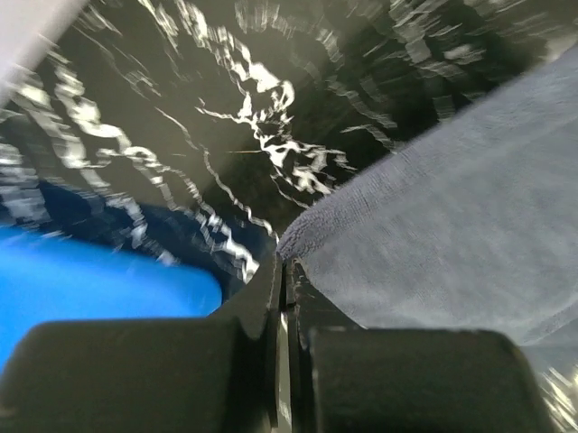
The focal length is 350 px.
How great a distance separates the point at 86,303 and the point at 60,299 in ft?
0.102

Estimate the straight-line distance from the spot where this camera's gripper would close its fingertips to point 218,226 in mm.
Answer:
212

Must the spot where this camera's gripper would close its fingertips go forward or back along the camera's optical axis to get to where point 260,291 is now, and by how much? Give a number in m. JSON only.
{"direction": "back", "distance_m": 0.049}

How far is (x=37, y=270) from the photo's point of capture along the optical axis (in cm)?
37.9

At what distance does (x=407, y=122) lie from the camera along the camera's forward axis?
0.312m

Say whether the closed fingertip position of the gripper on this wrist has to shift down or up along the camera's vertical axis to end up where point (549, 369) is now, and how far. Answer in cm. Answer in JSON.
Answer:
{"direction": "down", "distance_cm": 11.5}

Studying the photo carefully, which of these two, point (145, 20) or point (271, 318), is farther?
point (145, 20)

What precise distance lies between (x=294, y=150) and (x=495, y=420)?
0.311 meters

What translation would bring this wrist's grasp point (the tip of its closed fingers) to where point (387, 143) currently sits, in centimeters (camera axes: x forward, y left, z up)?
(16.7, -9.0, 8.8)

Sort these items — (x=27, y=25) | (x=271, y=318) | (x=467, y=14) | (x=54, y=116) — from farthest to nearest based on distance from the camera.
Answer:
(x=54, y=116) → (x=27, y=25) → (x=467, y=14) → (x=271, y=318)

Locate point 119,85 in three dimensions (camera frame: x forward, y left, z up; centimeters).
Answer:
(34.6, 16.9, 13.4)

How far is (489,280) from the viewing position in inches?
11.96

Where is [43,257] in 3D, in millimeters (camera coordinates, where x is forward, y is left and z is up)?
(377, 267, -41)

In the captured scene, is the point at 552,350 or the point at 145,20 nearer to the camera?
the point at 552,350

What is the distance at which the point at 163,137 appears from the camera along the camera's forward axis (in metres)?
0.347

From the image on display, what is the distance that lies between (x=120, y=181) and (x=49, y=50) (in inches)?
5.92

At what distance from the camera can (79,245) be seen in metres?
0.372

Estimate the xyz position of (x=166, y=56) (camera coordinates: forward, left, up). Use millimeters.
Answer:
(336, 119, 157)

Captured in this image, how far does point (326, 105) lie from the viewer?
0.320 m

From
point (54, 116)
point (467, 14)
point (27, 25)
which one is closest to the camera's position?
point (467, 14)

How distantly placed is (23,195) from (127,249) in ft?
0.434

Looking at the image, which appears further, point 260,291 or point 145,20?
point 145,20

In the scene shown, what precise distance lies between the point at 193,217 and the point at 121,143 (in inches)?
4.15

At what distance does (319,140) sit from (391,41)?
0.105 m

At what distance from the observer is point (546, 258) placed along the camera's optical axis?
0.975 ft

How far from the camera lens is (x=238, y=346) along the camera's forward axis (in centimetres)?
4.2

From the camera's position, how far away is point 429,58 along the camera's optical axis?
30.3 centimetres
